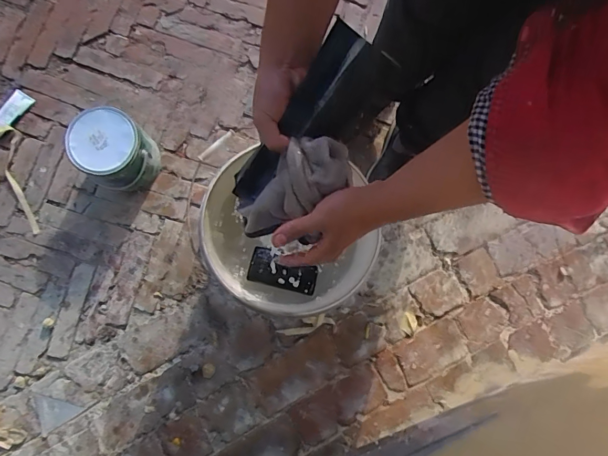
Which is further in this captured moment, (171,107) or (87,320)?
(171,107)

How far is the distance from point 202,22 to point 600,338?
4.287 feet

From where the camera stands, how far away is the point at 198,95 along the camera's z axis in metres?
1.053

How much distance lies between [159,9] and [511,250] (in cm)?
111.1

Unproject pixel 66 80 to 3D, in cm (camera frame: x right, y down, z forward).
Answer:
(-60.0, -37.3, 102.6)

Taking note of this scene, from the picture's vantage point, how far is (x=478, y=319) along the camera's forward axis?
1037 millimetres

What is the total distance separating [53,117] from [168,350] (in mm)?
649

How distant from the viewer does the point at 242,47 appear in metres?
1.060

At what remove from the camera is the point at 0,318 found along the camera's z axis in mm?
890

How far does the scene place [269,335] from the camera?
3.309 ft

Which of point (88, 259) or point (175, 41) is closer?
point (88, 259)

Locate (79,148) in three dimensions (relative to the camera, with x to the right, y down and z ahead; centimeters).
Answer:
(-48.2, -17.1, 87.4)

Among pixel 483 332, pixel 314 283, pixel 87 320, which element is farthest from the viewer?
pixel 483 332

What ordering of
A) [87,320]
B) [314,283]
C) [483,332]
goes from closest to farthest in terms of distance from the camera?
[314,283], [87,320], [483,332]

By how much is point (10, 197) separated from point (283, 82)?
2.683ft

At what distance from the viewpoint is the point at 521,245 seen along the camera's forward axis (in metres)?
1.062

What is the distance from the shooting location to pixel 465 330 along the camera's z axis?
1.031 m

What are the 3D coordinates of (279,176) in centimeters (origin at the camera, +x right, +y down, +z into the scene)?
(-2.9, -6.2, 48.7)

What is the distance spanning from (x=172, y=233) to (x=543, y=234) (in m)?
0.957

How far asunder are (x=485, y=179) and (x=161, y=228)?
0.848 m

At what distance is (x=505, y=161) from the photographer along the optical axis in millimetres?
319

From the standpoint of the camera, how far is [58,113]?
1.025 meters
